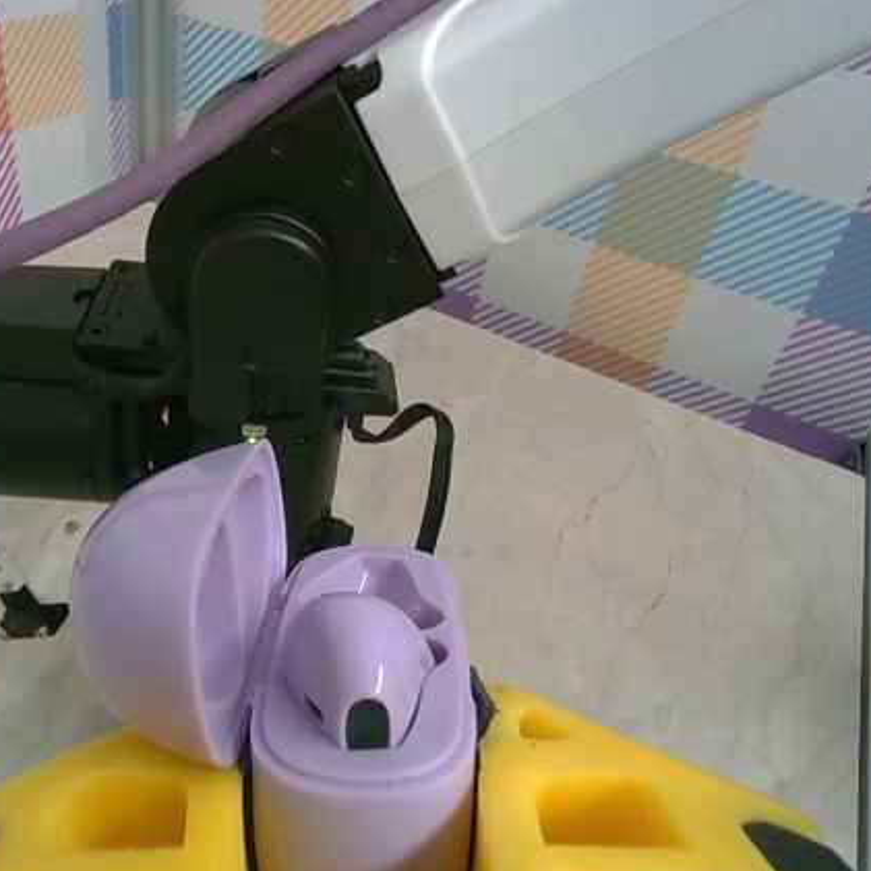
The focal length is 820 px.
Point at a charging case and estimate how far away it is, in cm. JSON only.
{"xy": [329, 812], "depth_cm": 6.4}
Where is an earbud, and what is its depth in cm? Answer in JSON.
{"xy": [369, 673], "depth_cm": 6.8}
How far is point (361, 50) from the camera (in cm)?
18.0
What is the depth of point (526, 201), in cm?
19.3
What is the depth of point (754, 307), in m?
0.666
